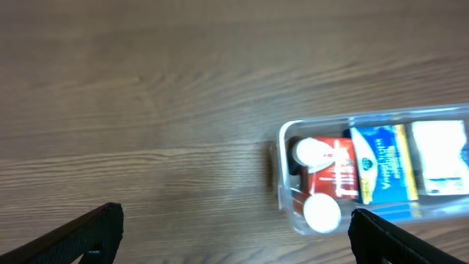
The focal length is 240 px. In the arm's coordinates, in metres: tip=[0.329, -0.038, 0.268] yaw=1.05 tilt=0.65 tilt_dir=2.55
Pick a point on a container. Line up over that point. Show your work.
Container: at (284, 139)
Spot straight below the gripper: (224, 189)
Gap right in the picture: about 0.069 m
Gap up in the picture: about 0.061 m
Picture right, in the arm's axes = (cos(yaw), sin(yaw)) = (cos(1.05), sin(1.05)) = (0.498, 0.867)
Picture up, in the arm's axes = (-sin(yaw), cos(yaw)) = (-0.867, 0.498)
Move = gap right * picture right + gap up * picture up = 0.069 * (0.498, 0.867) + 0.061 * (-0.867, 0.498) = (-0.019, 0.090) m
Goal = tip + move = (0.329, -0.038) + (-0.019, 0.090) = (0.310, 0.052) m
Length of the move = sqrt((-0.019)^2 + 0.090^2) = 0.092 m
Lined up before the move (within 0.02 m)? 0.092 >= 0.02, so no
